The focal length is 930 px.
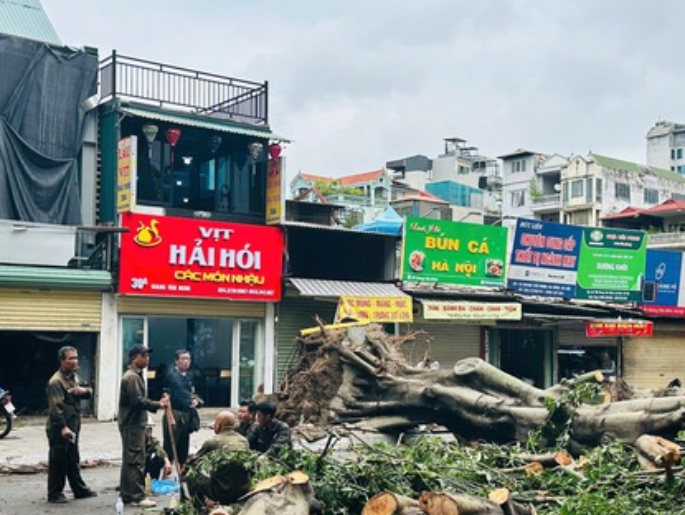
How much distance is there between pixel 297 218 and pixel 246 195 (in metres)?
2.35

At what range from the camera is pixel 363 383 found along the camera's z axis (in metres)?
15.7

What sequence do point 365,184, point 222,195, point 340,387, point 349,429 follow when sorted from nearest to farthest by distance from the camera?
point 349,429 → point 340,387 → point 222,195 → point 365,184

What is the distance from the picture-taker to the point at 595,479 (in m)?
9.32

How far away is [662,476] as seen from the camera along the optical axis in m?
9.08

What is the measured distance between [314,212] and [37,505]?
1590cm

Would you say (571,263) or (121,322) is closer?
(121,322)

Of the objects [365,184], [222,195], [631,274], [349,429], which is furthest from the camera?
[365,184]

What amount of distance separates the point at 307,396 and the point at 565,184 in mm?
65141

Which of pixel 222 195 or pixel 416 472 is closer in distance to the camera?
pixel 416 472

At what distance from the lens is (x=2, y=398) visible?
16.2m

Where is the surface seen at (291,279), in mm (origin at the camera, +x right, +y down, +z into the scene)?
(-1221, 535, 22291)

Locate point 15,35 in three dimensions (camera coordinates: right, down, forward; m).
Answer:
(-6.74, -4.58, 19.49)

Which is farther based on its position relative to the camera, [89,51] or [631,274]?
[631,274]

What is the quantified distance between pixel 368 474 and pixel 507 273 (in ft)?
57.1

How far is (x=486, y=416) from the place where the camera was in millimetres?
13570

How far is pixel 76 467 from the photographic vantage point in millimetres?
10228

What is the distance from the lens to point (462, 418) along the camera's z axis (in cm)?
1398

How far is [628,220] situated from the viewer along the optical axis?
5981 centimetres

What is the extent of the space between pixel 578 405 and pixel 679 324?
18.6m

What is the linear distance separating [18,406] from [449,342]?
11591 mm

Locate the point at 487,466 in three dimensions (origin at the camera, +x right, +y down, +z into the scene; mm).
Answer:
(1560, 2242, 9928)

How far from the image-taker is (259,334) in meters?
22.3
